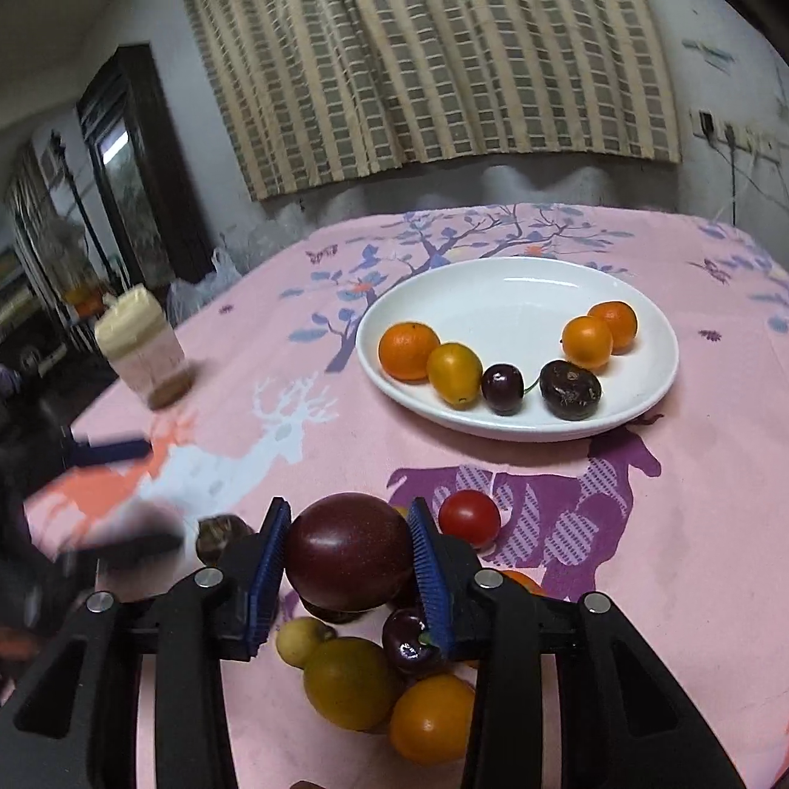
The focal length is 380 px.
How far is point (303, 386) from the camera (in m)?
0.325
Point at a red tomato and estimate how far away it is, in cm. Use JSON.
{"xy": [467, 516], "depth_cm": 16.3}
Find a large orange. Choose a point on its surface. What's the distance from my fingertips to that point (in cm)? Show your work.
Where the fingertips would meet: at (353, 516), depth ≈ 12.9 cm
Large orange: at (406, 346), depth ≈ 25.3 cm
Ahead = object depth - fingertip depth = 25.3 - 12.9 = 12.4 cm
Right of the fingertips ≈ 3.8 cm
Down from the fingertips ≈ -8.3 cm
Distance = sqrt(ahead^2 + right^2 + down^2) = sqrt(12.4^2 + 3.8^2 + (-8.3)^2) = 15.4 cm
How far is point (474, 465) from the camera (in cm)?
20.9
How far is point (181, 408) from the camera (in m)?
0.359
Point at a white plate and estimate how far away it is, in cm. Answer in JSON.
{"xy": [507, 308], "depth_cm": 32.2}
